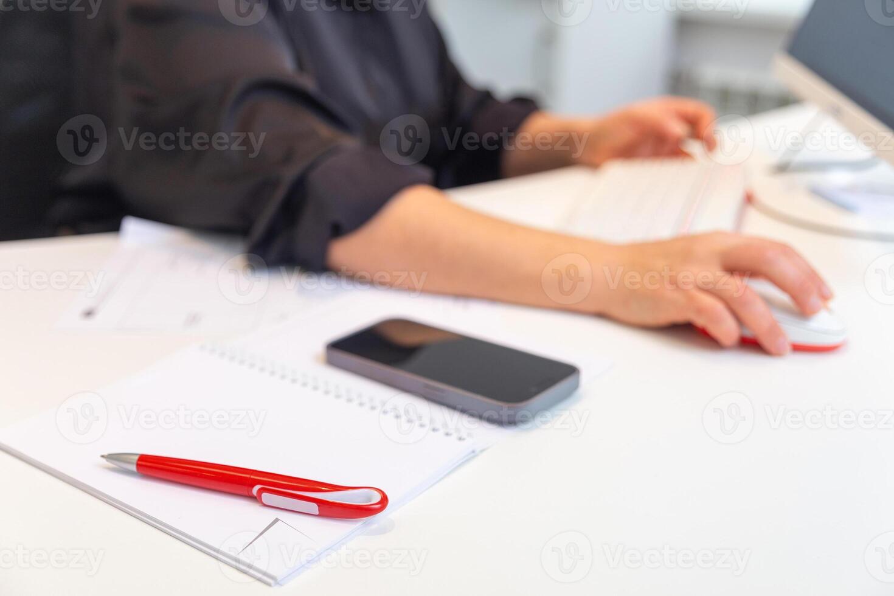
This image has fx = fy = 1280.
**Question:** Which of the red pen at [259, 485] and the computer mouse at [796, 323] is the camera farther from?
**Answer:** computer mouse

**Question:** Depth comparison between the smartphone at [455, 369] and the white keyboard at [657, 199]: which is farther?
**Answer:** white keyboard

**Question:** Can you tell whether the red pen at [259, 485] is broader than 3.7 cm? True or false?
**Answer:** False

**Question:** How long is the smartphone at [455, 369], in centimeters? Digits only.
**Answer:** 13.9

